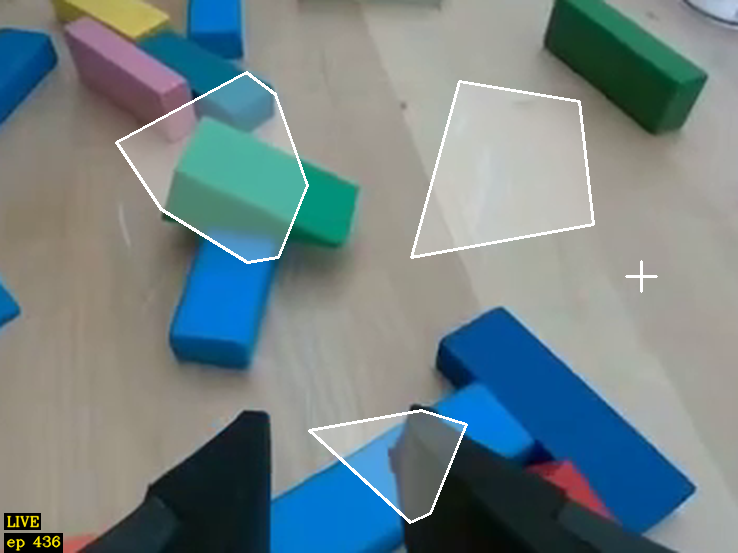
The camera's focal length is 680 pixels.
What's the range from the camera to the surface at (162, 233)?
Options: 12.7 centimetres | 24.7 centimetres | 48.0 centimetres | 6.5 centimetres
24.7 centimetres
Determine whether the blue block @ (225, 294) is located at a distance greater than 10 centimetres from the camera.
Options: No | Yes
Yes
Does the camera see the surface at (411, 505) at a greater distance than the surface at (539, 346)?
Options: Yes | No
No
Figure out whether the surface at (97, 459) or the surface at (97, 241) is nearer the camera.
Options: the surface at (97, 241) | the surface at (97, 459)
the surface at (97, 459)
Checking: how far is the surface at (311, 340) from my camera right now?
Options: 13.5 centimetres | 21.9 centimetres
21.9 centimetres
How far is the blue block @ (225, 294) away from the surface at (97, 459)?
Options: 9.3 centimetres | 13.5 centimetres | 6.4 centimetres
6.4 centimetres
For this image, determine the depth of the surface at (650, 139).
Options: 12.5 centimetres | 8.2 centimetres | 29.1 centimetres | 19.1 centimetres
29.1 centimetres
